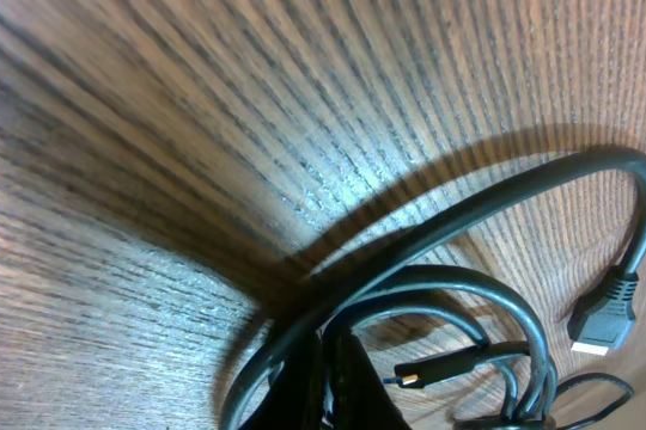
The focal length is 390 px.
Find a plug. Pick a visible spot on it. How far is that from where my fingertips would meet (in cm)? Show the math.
Where the fingertips would meet: pixel (326, 353), depth ≈ 9.5 cm
Plug: pixel (601, 321), depth ≈ 17.5 cm
Ahead = object depth − fingertip depth = 17.5 − 9.5 = 8.0 cm
Right of the fingertips ≈ 12.4 cm
Down from the fingertips ≈ 1.4 cm
Distance = √(ahead² + right² + down²) = √(8.0² + 12.4² + 1.4²) = 14.8 cm
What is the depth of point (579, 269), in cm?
14.8
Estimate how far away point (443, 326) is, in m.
0.130
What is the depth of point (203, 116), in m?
0.051
